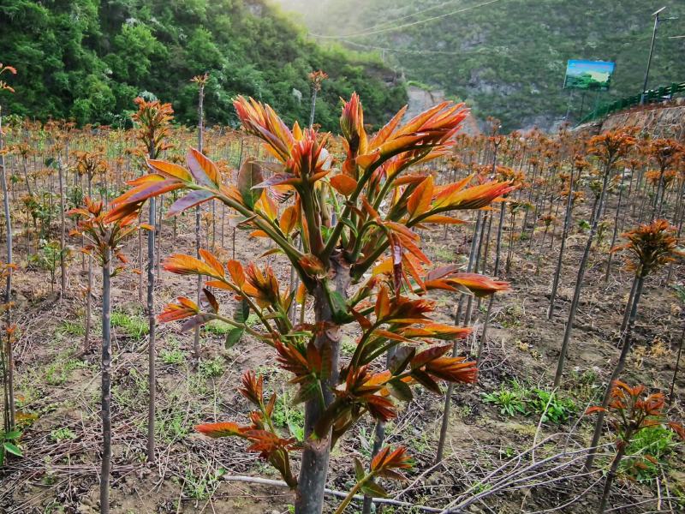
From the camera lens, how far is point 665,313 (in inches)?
209

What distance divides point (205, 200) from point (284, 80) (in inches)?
1061

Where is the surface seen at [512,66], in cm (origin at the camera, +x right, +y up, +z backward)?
(1648, 1848, -4025)

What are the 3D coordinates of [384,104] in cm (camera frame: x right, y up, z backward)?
(300, 1074, -2933)

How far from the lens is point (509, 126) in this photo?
3728cm

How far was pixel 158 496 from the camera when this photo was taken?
247 cm

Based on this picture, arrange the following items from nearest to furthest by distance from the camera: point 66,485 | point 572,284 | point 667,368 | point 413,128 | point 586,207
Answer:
point 413,128
point 66,485
point 667,368
point 572,284
point 586,207

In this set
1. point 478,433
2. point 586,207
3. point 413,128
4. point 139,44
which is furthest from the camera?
point 139,44

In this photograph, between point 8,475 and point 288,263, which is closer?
point 8,475

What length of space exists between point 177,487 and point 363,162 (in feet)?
8.66

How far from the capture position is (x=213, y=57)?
2225 centimetres

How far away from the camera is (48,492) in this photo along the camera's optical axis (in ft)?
7.83

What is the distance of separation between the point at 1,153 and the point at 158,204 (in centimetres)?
509

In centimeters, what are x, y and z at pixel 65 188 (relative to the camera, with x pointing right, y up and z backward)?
(-525, 129, -786)

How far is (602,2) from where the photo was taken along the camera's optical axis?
44.2 metres

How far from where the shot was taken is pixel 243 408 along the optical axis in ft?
10.6

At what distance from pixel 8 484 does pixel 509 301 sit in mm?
5350

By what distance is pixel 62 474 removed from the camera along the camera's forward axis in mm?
2498

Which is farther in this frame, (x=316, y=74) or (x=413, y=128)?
(x=316, y=74)

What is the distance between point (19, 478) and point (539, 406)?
3.80m

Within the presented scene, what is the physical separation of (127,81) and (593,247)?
2143 cm

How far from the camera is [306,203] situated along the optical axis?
74 cm

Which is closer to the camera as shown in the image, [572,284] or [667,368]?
[667,368]
